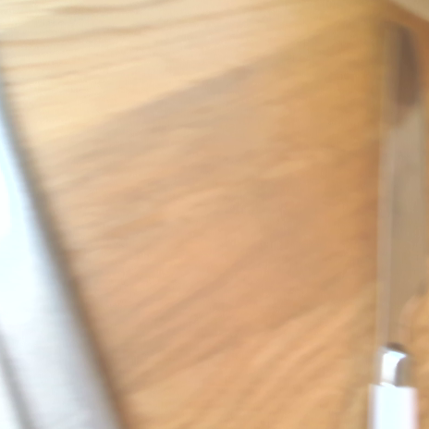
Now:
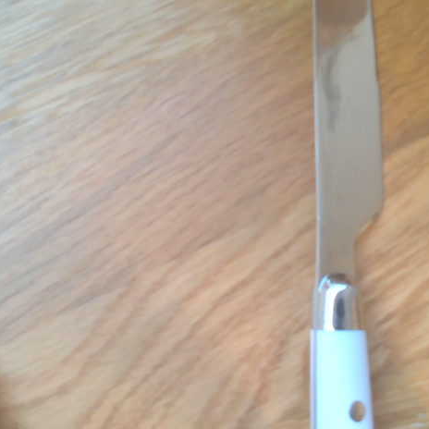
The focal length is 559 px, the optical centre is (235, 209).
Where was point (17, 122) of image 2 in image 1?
[157, 223]
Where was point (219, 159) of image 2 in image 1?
[305, 253]
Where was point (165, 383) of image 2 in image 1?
[265, 420]
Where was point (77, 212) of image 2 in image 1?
[201, 291]
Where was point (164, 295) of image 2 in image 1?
[264, 355]
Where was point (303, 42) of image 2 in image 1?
[368, 166]
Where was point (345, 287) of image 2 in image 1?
[402, 354]
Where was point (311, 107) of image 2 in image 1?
[373, 216]
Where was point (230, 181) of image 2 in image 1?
[313, 270]
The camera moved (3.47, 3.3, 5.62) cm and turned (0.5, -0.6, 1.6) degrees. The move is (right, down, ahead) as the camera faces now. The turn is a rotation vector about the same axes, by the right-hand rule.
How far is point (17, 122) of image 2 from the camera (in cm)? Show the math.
Same point in image 1: (157, 223)
Lens distortion: small
Corrected for the turn = (157, 223) rotated by (-0.5, 0.6, -1.6) degrees = (163, 230)
Disparity in x = 163 − 17 = 146 px
Pixels from centre = 163 − 235 = -72 px
Depth = (focal length × move right − pixels from centre × move ahead) ÷ disparity = (559 × 3.47 − (-72) × 5.62) ÷ 146 = (1939.73 − (-404.64)) ÷ 146 = 2344.37 ÷ 146 = 16.1 cm
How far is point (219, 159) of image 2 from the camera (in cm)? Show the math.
Same point in image 1: (305, 253)
Lens distortion: small
Corrected for the turn = (305, 253) rotated by (-0.5, 0.6, -1.6) degrees = (312, 256)
Disparity in y = 256 − 159 = 97 px
Pixels from centre = 256 − 209 = 47 px
Depth = (focal length × move down − pixels from centre × move ahead) ÷ disparity = (559 × 3.3 − 47 × 5.62) ÷ 97 = (1844.7 − 264.14) ÷ 97 = 1580.56 ÷ 97 = 16.3 cm
